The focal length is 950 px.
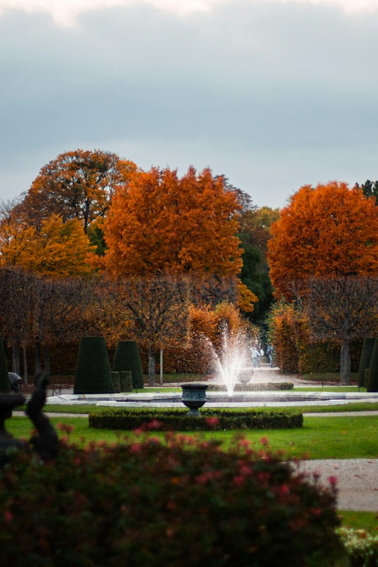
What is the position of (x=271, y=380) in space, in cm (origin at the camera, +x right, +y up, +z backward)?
(369, -433, -4305)

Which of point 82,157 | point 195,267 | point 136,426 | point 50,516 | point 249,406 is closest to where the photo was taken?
point 50,516

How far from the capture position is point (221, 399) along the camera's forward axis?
98.7ft

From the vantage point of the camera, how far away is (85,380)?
31.8m

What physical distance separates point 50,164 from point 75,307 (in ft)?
87.6

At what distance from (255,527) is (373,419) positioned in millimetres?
17166

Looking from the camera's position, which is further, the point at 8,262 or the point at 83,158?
the point at 83,158

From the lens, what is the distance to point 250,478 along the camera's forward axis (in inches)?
264

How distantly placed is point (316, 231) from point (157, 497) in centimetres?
4613

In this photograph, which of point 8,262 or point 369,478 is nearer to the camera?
point 369,478

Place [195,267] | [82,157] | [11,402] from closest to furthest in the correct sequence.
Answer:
[11,402], [195,267], [82,157]

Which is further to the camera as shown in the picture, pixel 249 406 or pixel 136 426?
pixel 249 406

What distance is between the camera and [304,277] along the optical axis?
50.9m

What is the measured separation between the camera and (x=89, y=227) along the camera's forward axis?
206ft

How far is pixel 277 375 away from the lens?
4803 cm

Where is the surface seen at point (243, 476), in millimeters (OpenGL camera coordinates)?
(375, -1321, -6651)

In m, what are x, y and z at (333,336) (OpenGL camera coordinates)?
(6.11, -2.23, -40.50)

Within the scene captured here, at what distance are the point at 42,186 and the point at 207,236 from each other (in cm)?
1855

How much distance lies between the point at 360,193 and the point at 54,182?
2245cm

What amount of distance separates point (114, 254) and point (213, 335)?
9.96 m

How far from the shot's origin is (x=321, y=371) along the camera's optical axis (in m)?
43.7

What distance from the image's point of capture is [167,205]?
165ft

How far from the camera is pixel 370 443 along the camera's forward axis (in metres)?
17.6
